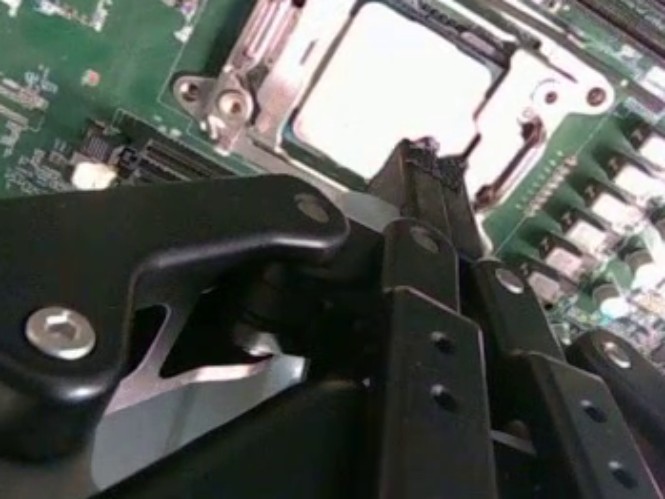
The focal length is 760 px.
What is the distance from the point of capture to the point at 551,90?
192 mm

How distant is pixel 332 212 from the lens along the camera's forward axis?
11.5cm

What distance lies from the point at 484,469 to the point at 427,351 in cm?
1.8

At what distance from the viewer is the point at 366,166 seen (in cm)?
20.8

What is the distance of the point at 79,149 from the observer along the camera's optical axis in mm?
219

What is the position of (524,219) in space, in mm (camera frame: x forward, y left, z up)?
(220, -57, 9)

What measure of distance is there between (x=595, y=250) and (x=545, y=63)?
0.062 meters

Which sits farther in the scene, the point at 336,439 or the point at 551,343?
the point at 551,343

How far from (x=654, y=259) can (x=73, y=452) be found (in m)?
0.186

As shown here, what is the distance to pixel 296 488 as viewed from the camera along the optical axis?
0.073 metres

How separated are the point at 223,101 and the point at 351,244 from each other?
0.099 meters

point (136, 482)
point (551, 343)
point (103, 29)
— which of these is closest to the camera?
point (136, 482)

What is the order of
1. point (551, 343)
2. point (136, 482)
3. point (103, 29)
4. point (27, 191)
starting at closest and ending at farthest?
1. point (136, 482)
2. point (551, 343)
3. point (103, 29)
4. point (27, 191)

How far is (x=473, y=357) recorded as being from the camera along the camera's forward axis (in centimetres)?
9.2

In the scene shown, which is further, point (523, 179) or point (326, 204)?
point (523, 179)

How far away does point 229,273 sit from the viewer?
0.102m

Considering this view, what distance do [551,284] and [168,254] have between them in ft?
0.520

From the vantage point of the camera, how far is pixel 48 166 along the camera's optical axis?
0.739 ft

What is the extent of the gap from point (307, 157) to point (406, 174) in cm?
6.4

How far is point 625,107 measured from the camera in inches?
7.85

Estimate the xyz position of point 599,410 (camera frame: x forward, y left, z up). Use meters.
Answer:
(0.092, -0.033, -0.020)

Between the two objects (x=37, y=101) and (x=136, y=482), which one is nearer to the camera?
(x=136, y=482)

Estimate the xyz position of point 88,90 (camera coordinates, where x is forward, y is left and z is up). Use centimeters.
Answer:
(21.1, 6.8, 4.4)
